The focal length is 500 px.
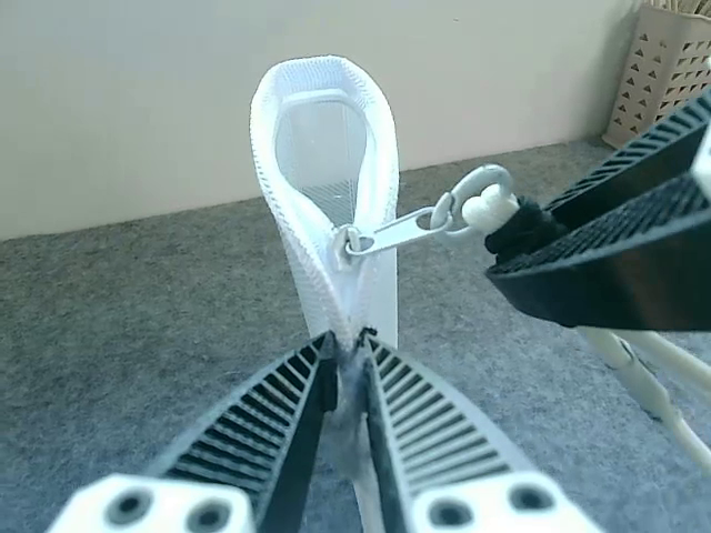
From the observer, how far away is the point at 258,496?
0.082 meters

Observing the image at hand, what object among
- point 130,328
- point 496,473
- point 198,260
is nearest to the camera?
point 496,473

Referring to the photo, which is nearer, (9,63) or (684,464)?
(684,464)

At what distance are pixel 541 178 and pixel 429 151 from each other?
0.125 metres

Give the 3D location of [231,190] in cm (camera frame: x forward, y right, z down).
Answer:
(51.5, -12.6, -8.0)

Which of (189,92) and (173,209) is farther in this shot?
(173,209)

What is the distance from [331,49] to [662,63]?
370mm

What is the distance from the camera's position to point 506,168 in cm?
56.2

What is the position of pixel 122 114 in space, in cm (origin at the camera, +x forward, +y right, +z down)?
(43.9, -20.2, -13.3)

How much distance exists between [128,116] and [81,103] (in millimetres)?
36

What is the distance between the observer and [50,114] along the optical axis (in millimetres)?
423

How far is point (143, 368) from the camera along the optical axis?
34.2 cm

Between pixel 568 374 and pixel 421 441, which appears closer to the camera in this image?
pixel 421 441

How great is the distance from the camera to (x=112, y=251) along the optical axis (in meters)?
0.437

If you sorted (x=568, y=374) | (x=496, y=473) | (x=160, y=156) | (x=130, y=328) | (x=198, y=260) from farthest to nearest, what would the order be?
(x=160, y=156)
(x=198, y=260)
(x=130, y=328)
(x=568, y=374)
(x=496, y=473)

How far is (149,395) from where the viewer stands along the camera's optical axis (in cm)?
32.4

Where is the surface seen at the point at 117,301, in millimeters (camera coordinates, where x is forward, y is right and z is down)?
(390, -184, 26)

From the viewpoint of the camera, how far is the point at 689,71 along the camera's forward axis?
53.8cm

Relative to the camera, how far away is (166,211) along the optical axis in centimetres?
50.4

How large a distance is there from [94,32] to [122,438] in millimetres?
307

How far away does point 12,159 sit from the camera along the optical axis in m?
0.435

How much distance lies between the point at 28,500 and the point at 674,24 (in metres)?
0.688

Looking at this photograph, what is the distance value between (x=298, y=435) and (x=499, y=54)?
0.505m
